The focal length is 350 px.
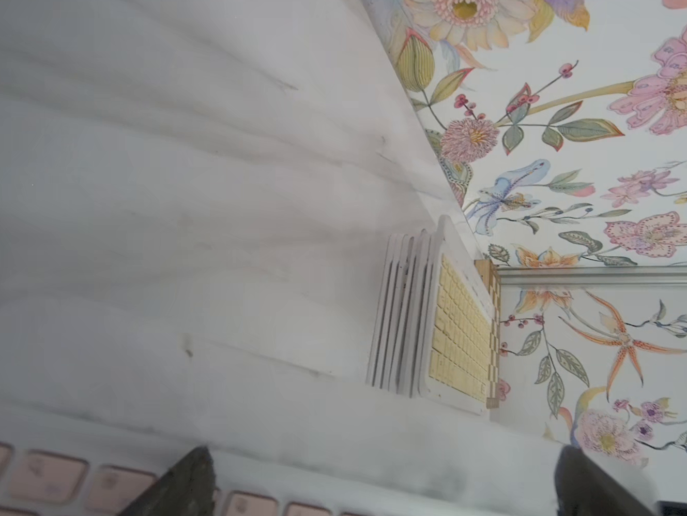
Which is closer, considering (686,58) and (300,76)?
(300,76)

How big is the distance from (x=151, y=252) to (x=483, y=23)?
0.35m

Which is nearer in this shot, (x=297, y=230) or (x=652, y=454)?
(x=297, y=230)

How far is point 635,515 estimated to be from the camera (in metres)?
0.06

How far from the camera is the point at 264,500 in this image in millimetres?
102

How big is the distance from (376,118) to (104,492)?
281mm

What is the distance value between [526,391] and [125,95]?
0.85m

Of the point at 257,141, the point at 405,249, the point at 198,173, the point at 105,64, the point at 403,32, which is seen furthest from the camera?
the point at 403,32

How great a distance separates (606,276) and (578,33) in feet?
1.93

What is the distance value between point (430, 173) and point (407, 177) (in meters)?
0.08

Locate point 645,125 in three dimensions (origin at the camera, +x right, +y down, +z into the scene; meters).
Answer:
(0.381, -0.157, 0.397)

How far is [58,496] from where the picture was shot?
0.284 feet

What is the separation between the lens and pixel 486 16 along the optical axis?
327 millimetres

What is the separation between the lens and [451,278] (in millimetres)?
310

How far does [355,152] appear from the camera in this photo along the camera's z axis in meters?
0.27

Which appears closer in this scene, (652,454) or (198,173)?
(198,173)

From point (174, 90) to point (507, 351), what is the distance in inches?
32.93

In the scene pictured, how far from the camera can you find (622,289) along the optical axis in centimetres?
70.5

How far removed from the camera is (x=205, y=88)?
0.536 ft

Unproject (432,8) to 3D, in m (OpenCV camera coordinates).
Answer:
(0.087, -0.222, 0.331)

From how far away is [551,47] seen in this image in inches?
13.40

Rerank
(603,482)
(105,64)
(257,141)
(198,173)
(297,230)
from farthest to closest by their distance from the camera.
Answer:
(297,230), (257,141), (198,173), (105,64), (603,482)

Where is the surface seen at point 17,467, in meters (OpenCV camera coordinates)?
(-0.072, 0.044, 0.086)
